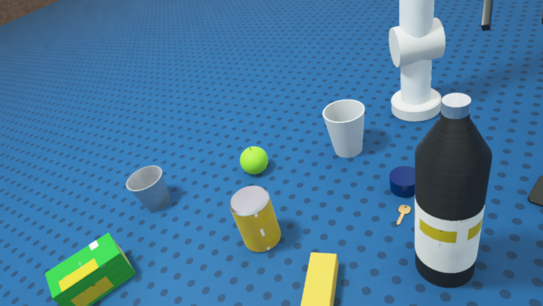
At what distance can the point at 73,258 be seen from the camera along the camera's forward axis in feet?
2.372

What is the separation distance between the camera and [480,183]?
45.6cm

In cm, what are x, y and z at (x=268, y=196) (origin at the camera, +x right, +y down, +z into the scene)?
(-0.6, 7.7, 67.7)

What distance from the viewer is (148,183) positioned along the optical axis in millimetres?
909

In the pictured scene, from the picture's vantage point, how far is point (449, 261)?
0.544 metres

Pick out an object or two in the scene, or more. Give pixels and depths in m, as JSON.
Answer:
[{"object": "box", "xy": [89, 274], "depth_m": 0.686}, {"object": "can", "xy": [256, 218], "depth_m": 0.660}, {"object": "key", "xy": [403, 212], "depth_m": 0.712}, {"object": "cup", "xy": [345, 131], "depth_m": 0.816}]

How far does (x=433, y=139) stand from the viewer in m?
0.457

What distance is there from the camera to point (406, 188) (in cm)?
72.6

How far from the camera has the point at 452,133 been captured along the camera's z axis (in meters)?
0.438

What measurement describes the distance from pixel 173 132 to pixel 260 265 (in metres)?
0.590

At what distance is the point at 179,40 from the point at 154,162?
0.963 meters

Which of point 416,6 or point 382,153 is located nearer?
point 416,6

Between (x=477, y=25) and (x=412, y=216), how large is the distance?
859 millimetres

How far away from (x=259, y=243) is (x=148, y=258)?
243 mm

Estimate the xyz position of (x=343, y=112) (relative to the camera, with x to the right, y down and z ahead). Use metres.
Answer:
(0.168, -0.095, 0.880)

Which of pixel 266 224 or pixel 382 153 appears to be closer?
pixel 266 224

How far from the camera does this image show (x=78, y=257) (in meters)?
0.722

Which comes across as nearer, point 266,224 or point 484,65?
point 266,224
